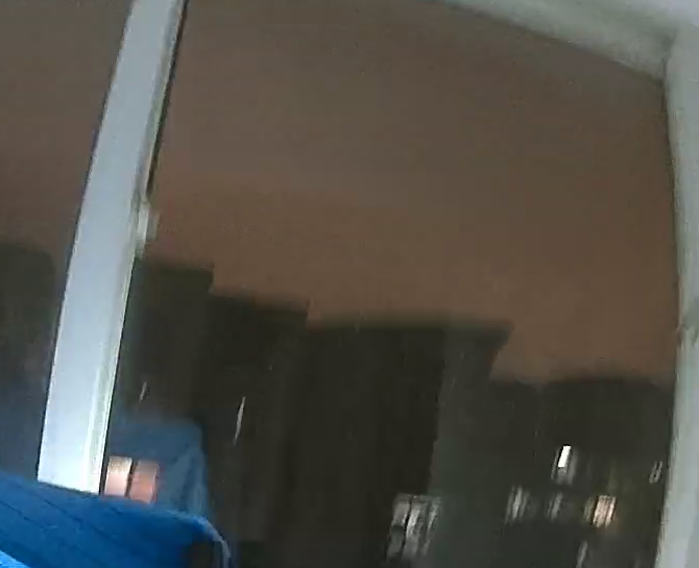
Q1. Camera distance of point (458, 493)? A rough figure will do. Say it as you would aloud.
A1. Twenty-seven inches.

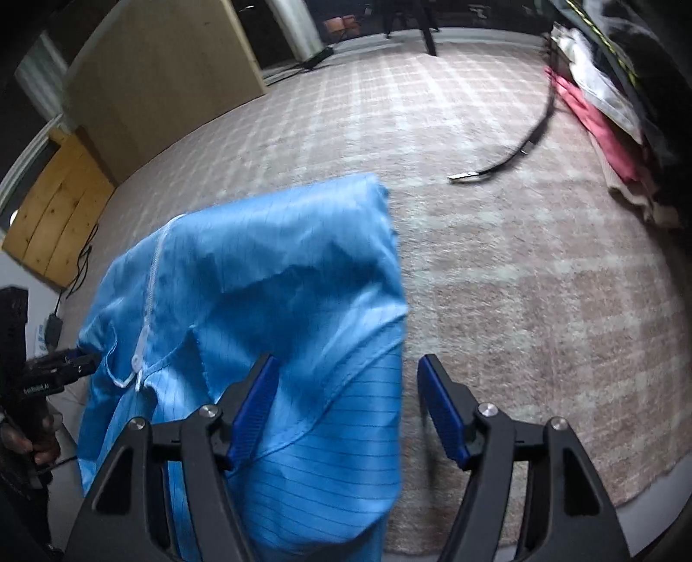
Q2. Camera distance of point (550, 216)? A rough figure will do. Say it as you would aloud.
A2. Six inches.

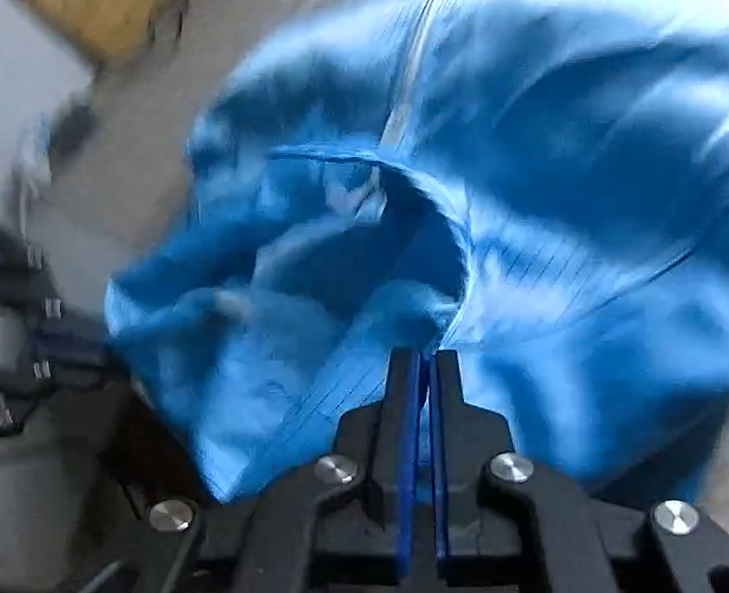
Q3. Camera distance of point (405, 476)? A rough figure will do. Say it as you would aloud.
A3. Three inches.

